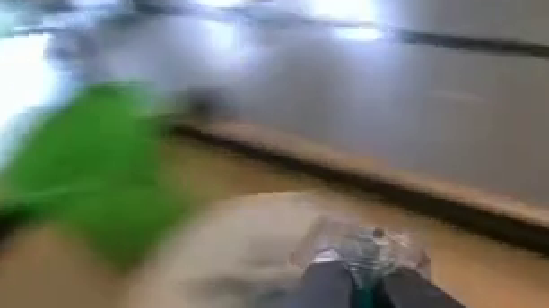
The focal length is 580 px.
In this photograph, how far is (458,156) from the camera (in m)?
1.731

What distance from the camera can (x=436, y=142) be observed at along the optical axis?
181.5 centimetres

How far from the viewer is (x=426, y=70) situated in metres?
2.105

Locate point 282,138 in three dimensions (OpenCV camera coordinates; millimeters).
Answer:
(10, -16, 642)

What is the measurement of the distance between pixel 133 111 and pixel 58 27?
2.751 m

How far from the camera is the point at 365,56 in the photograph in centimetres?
231.9

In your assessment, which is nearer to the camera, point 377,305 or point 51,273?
point 377,305

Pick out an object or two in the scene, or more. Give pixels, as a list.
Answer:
- blue-and-white candy [359,244]

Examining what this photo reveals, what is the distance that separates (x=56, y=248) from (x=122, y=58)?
2.618 m

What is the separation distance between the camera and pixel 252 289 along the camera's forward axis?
454mm

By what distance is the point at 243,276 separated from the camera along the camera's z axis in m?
0.448

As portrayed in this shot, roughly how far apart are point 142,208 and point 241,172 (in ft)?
0.469

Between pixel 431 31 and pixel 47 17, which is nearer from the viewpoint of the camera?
pixel 431 31

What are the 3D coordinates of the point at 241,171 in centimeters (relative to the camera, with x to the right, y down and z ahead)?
(-3.5, 1.9, 64.6)

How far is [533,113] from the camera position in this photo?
5.734 ft

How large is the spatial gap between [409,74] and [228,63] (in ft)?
2.965

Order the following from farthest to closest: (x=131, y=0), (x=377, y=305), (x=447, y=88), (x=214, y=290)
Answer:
(x=131, y=0) → (x=447, y=88) → (x=214, y=290) → (x=377, y=305)

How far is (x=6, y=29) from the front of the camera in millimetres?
3113
